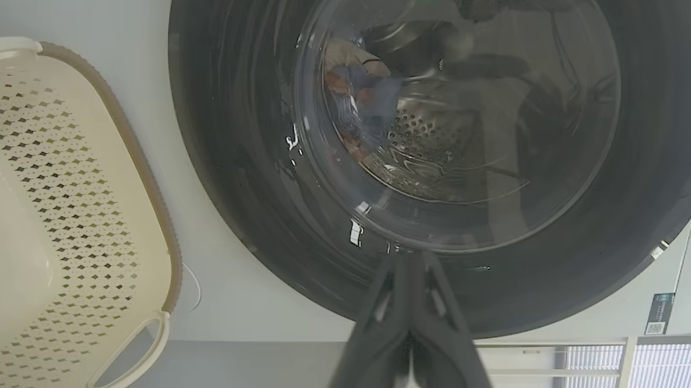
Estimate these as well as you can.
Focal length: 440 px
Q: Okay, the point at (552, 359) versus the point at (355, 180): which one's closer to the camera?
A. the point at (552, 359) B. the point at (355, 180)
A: B
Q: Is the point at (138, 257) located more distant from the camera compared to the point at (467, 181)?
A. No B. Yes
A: B
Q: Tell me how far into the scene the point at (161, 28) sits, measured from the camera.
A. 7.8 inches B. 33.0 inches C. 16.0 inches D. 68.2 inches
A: C
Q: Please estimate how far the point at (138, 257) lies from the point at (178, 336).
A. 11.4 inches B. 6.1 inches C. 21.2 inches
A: B
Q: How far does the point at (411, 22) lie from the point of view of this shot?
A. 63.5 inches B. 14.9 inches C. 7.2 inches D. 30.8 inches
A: B
